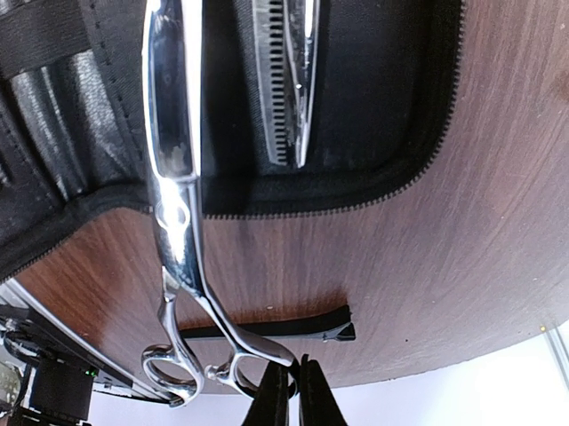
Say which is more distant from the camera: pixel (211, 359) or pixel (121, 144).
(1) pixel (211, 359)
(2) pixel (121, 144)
1
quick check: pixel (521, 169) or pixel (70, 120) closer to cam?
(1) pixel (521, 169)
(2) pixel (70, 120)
2
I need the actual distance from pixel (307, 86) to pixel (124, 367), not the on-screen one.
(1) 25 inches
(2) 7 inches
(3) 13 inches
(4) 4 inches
3
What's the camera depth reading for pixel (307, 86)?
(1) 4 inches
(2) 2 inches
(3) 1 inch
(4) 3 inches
4
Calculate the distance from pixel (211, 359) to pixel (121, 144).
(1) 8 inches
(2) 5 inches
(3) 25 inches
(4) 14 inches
1
